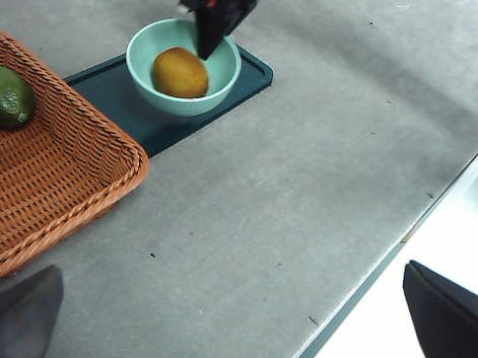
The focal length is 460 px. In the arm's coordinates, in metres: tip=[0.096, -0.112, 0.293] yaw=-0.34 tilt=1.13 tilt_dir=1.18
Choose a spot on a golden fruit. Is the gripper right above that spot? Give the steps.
Golden fruit: pixel (179, 72)
Where the gripper would land: below the picture
Gap right in the picture ≈ -0.044 m
Gap up in the picture ≈ 0.382 m
Picture right, in the arm's axes = (cos(yaw), sin(yaw)) = (cos(-0.34), sin(-0.34)) = (0.943, -0.333)
Picture up, in the arm's axes = (-sin(yaw), cos(yaw)) = (0.333, 0.943)
Move = gap right * picture right + gap up * picture up = -0.044 * (0.943, -0.333) + 0.382 * (0.333, 0.943) = (0.086, 0.375) m
Target = tip + move = (0.096, -0.112) + (0.086, 0.375) = (0.182, 0.263) m
Length of the move = sqrt(0.086^2 + 0.375^2) = 0.385 m
Lined up (within 0.02 m)? 0.385 >= 0.02, so no
